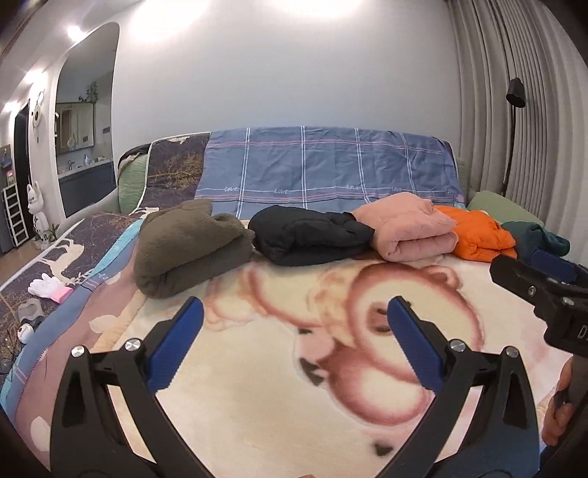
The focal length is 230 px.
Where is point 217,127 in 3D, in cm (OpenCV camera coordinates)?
(-48.6, -68.2, 128.1)

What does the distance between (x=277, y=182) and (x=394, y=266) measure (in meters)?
0.81

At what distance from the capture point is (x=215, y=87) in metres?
1.19

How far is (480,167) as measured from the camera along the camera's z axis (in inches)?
46.29

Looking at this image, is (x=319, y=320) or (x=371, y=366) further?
(x=319, y=320)

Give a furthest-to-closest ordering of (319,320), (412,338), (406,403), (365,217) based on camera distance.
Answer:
(365,217) > (319,320) > (406,403) > (412,338)

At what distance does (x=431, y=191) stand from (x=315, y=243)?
3.364 feet

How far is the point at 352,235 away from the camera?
1.623 ft

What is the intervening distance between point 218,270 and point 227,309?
11.6 centimetres

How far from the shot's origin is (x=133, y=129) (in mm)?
1267

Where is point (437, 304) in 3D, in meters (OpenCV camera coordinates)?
(0.266, 0.129, 0.343)

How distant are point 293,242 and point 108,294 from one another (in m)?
0.48

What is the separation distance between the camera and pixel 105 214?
724 mm

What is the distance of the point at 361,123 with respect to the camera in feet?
4.19

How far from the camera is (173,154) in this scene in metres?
1.18

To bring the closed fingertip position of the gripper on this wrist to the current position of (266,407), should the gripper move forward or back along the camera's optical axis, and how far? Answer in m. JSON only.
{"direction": "forward", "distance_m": 0.077}

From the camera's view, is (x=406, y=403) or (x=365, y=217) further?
(x=365, y=217)

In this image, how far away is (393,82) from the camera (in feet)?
3.86

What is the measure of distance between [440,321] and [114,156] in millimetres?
2144

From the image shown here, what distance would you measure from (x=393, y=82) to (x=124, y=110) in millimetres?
2005

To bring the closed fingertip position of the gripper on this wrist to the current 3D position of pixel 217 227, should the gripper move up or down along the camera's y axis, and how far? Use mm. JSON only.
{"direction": "up", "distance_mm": 48}

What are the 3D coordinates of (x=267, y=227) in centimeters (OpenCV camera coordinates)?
(-6.0, -1.7, 51.8)

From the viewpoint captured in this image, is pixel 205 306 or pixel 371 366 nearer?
pixel 371 366

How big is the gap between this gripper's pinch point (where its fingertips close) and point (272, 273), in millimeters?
334

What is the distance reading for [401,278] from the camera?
427 millimetres

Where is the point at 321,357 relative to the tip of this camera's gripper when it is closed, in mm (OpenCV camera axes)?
(38, 133, 146)

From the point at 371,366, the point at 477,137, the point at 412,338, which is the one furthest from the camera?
the point at 477,137
